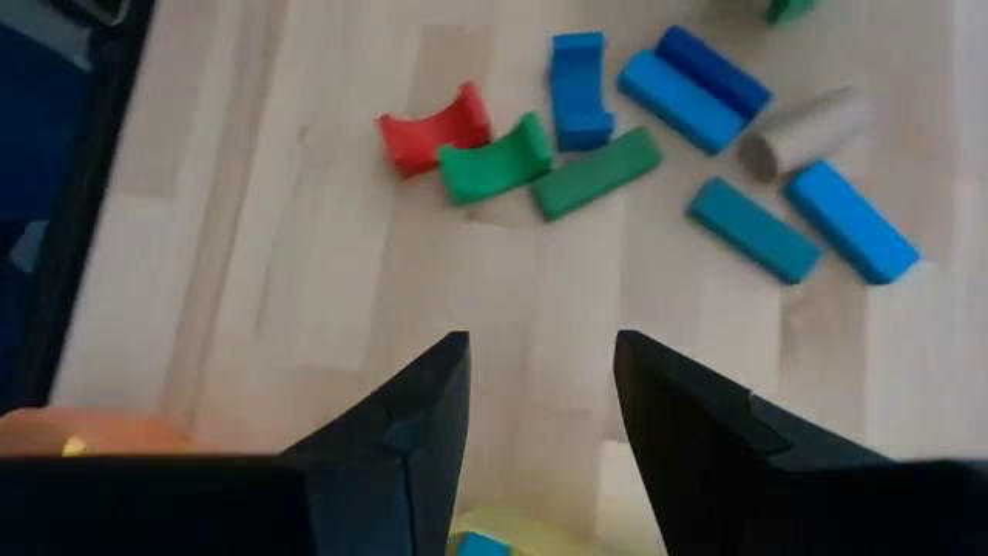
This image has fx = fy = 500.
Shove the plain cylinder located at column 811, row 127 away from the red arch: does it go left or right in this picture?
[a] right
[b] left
a
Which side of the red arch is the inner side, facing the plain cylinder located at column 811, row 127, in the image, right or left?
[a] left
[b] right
b
